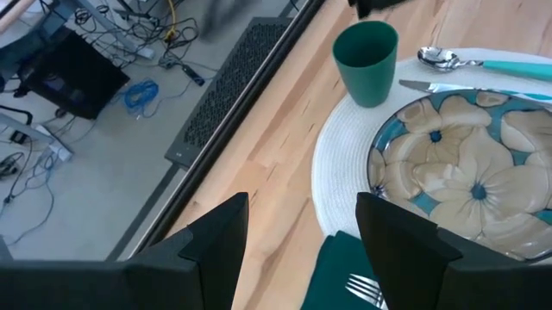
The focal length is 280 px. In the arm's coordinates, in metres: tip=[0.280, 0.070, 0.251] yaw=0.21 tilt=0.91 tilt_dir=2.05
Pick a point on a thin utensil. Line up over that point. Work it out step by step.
Thin utensil: at (363, 287)
Where the gripper would land: (361, 277)
Offset right in the picture ~ 0.001 m
Offset up in the picture ~ -0.010 m
Picture right, in the arm's axes = (cos(yaw), sin(yaw)) = (cos(0.21), sin(0.21)) = (0.978, 0.208)
Picture up, in the arm's axes = (-sin(yaw), cos(yaw)) = (-0.208, 0.978)
Move = offset right * picture right + offset up * picture up = 0.001 * (0.978, 0.208) + (-0.010) * (-0.208, 0.978) = (0.003, -0.010) m
New position = tip + move = (0.280, 0.070) + (0.003, -0.010) = (0.283, 0.060) m
Distance to move = sqrt(0.003**2 + (-0.010)**2) = 0.010 m
Lined up before moving (within 0.02 m)? 0.010 < 0.02, so yes
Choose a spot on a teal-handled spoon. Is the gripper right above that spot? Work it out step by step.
Teal-handled spoon: at (440, 58)
Where the gripper would land: (361, 277)
Offset right in the picture ~ 0.155 m
Offset up in the picture ~ 0.287 m
Picture right, in the arm's axes = (cos(yaw), sin(yaw)) = (cos(0.21), sin(0.21)) = (0.978, 0.208)
Picture up, in the arm's axes = (-sin(yaw), cos(yaw)) = (-0.208, 0.978)
Move = offset right * picture right + offset up * picture up = 0.155 * (0.978, 0.208) + 0.287 * (-0.208, 0.978) = (0.092, 0.313) m
New position = tip + move = (0.280, 0.070) + (0.092, 0.313) = (0.372, 0.383) m
Distance to move = sqrt(0.092**2 + 0.313**2) = 0.326 m
Lined up (within 0.02 m)? 0.326 >= 0.02, so no
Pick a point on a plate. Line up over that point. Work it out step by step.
Plate: at (461, 153)
Where the gripper would land: (361, 277)
Offset right in the picture ~ 0.138 m
Offset up in the picture ~ 0.133 m
Picture right, in the arm's axes = (cos(yaw), sin(yaw)) = (cos(0.21), sin(0.21)) = (0.978, 0.208)
Picture up, in the arm's axes = (-sin(yaw), cos(yaw)) = (-0.208, 0.978)
Move = offset right * picture right + offset up * picture up = 0.138 * (0.978, 0.208) + 0.133 * (-0.208, 0.978) = (0.107, 0.159) m
New position = tip + move = (0.280, 0.070) + (0.107, 0.159) = (0.387, 0.229) m
Distance to move = sqrt(0.107**2 + 0.159**2) = 0.192 m
Lined up before moving (within 0.02 m)? 0.192 >= 0.02, so no
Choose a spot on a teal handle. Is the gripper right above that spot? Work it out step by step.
Teal handle: at (537, 71)
Where the gripper would land: (361, 277)
Offset right in the picture ~ 0.250 m
Offset up in the picture ~ 0.228 m
Picture right, in the arm's axes = (cos(yaw), sin(yaw)) = (cos(0.21), sin(0.21)) = (0.978, 0.208)
Picture up, in the arm's axes = (-sin(yaw), cos(yaw)) = (-0.208, 0.978)
Move = offset right * picture right + offset up * picture up = 0.250 * (0.978, 0.208) + 0.228 * (-0.208, 0.978) = (0.197, 0.275) m
New position = tip + move = (0.280, 0.070) + (0.197, 0.275) = (0.477, 0.345) m
Distance to move = sqrt(0.197**2 + 0.275**2) = 0.338 m
Lined up (within 0.02 m)? 0.338 >= 0.02, so no
